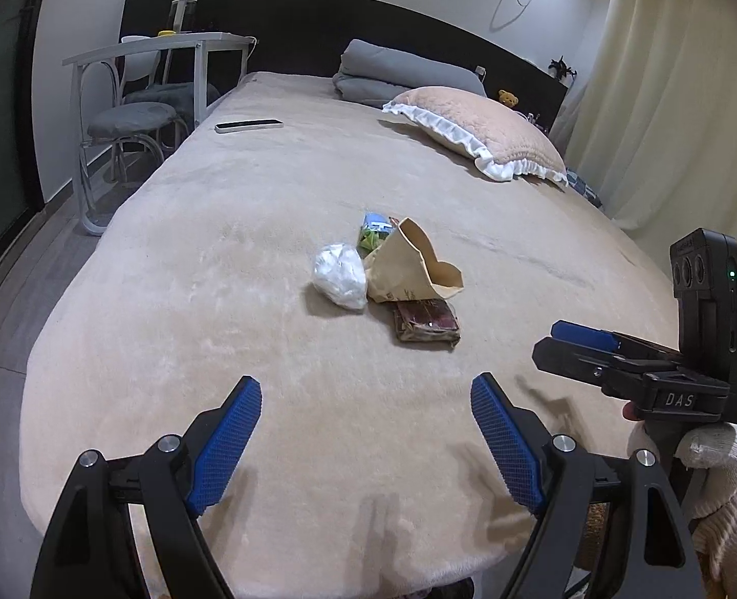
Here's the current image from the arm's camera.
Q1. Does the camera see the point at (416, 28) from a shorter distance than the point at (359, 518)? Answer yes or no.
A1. No.

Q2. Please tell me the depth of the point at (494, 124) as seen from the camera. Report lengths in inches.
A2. 26

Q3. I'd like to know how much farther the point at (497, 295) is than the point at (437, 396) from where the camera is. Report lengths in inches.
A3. 5

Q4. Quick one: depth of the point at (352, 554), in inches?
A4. 5

